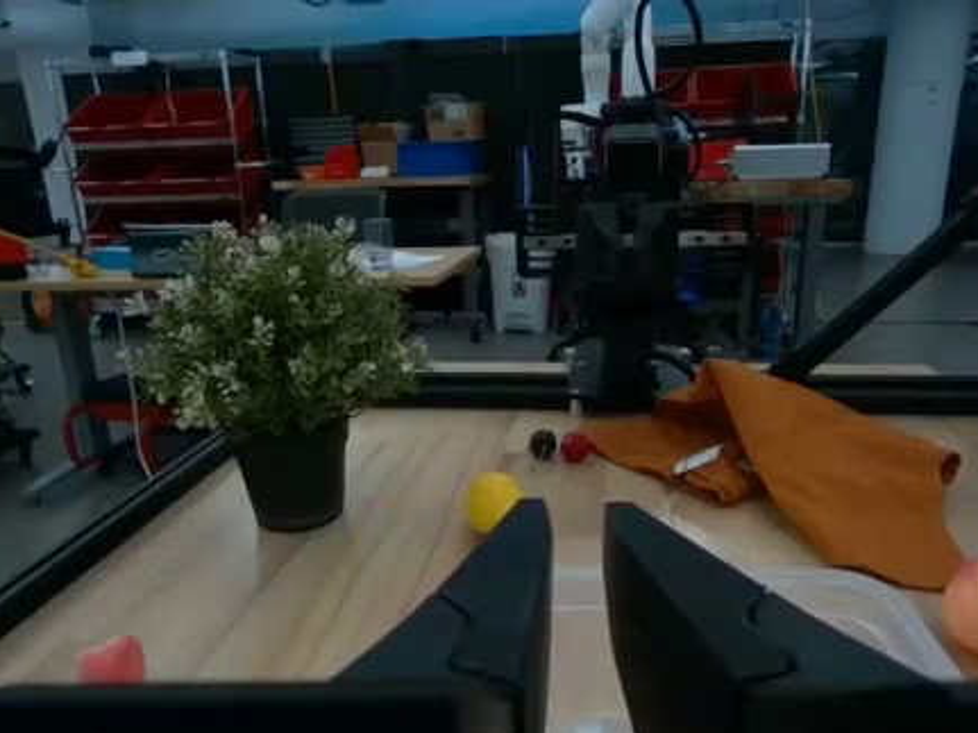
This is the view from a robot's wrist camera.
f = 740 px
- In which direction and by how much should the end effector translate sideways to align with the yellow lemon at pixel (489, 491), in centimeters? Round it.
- Something like 3 cm to the left.
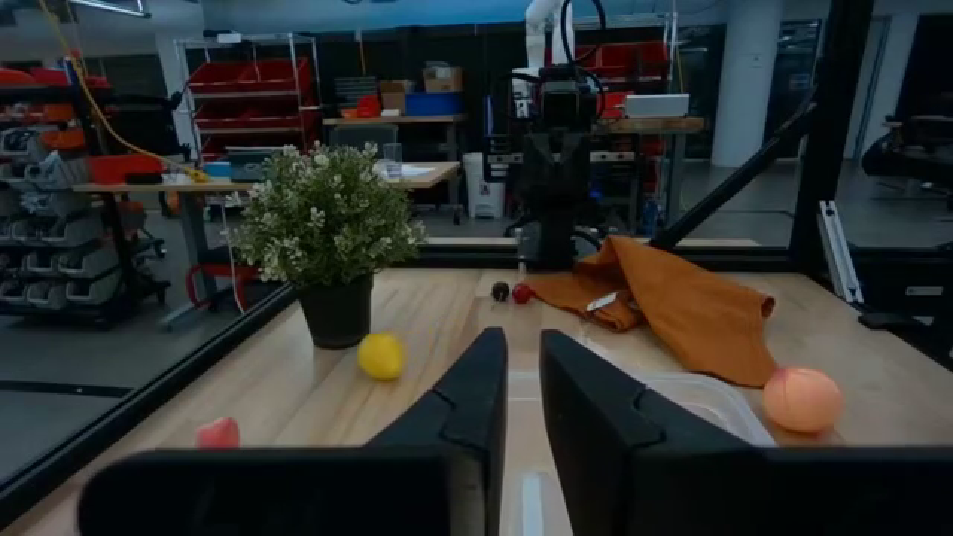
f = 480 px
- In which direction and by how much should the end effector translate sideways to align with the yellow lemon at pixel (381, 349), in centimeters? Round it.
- Something like 11 cm to the left.
